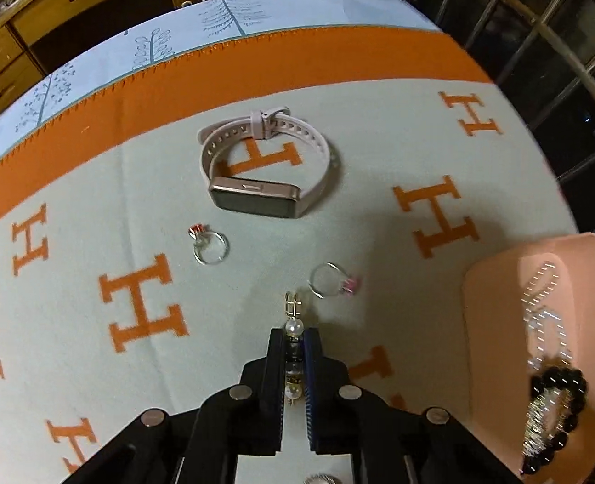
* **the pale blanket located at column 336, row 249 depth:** 142 millimeters
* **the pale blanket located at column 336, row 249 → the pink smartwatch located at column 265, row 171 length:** 58 millimeters
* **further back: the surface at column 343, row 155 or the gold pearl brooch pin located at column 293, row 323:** the surface at column 343, row 155
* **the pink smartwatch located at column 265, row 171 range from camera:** 152 millimeters
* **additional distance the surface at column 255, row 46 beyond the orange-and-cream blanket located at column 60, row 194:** 42 millimeters
